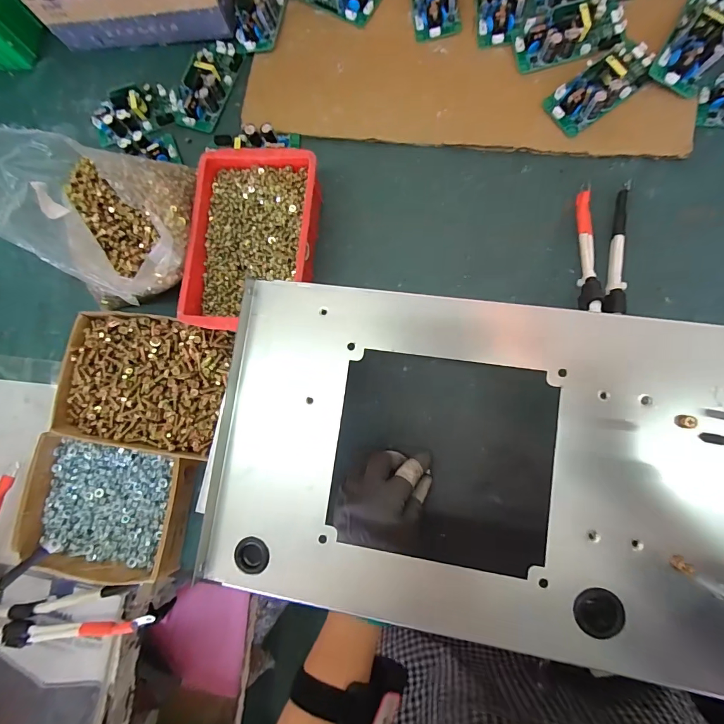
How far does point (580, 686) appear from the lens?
414mm

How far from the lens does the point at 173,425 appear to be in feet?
1.355

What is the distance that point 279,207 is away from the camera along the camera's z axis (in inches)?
16.71

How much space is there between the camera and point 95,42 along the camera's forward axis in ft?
1.742

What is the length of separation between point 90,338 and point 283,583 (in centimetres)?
35.2

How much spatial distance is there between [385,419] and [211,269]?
257 millimetres

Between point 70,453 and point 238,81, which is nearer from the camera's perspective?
point 70,453

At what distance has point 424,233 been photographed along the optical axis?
45.0cm

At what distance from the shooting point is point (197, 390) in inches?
16.35

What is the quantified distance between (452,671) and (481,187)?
1.826 ft

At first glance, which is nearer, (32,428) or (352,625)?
(352,625)

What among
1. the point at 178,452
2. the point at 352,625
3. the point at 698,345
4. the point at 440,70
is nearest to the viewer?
the point at 698,345

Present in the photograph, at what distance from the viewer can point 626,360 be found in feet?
1.127

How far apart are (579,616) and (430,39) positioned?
0.598 metres

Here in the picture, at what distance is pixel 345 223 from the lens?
46.0cm

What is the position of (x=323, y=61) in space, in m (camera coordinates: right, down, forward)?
(-0.048, -0.377, 0.485)

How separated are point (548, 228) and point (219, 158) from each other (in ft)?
1.216

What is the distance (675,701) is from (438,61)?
760 millimetres

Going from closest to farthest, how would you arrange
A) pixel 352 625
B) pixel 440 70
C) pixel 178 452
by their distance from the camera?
pixel 352 625 → pixel 178 452 → pixel 440 70

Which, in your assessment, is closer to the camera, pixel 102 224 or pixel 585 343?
pixel 585 343

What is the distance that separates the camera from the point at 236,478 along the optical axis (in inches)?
11.48

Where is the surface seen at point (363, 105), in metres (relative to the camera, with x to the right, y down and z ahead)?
(0.002, -0.314, 0.474)

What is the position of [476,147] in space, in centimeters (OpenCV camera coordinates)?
(13.4, -25.1, 45.3)
